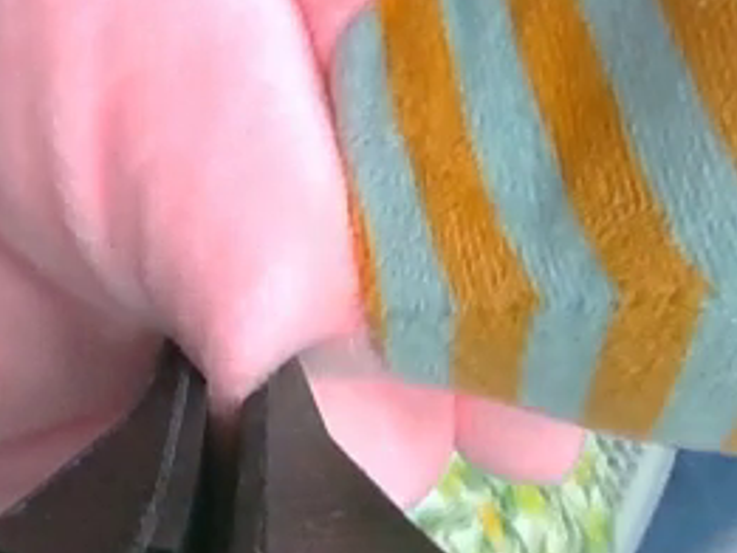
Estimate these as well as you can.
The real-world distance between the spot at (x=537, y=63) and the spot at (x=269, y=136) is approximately 1.3 inches.
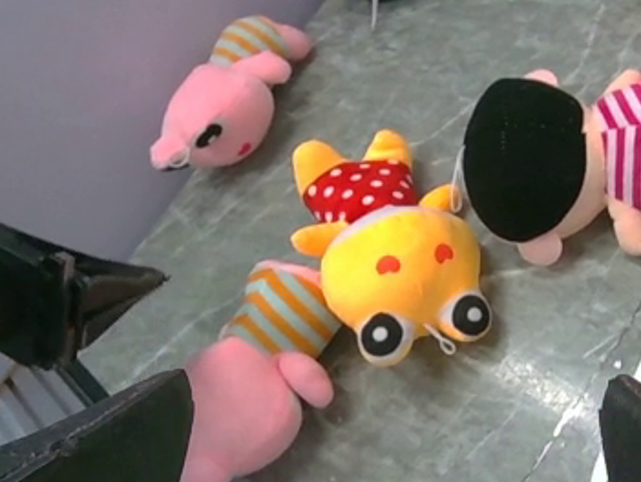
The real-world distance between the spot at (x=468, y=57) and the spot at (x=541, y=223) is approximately 9.5 inches.
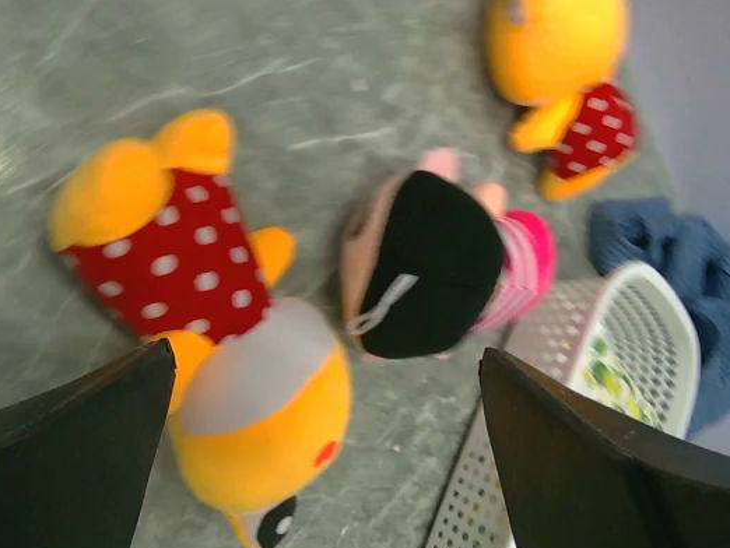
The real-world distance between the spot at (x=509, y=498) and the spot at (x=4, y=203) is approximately 9.2 inches.
